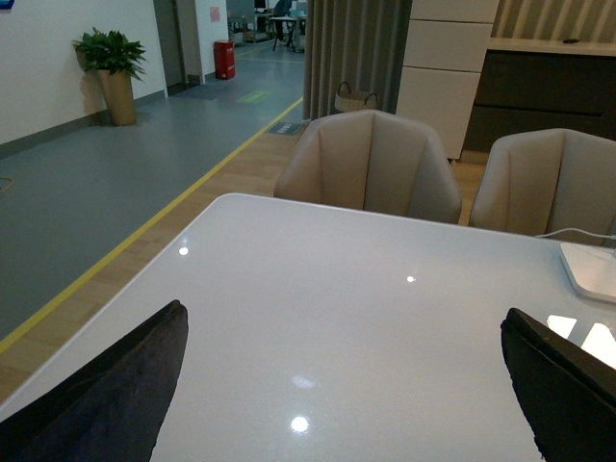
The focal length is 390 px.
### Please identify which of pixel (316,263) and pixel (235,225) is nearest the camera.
Pixel (316,263) is nearer the lens.

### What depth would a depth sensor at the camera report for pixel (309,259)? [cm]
The depth is 70.6 centimeters.

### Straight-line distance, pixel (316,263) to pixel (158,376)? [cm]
Best guess: 61.6 centimeters.

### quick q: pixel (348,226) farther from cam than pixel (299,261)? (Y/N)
Y

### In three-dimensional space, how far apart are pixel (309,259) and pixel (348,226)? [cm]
It comes to 16.5 centimeters.

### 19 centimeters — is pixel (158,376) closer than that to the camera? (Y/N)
Y

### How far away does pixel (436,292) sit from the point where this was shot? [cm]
Depth: 63.4 centimeters.

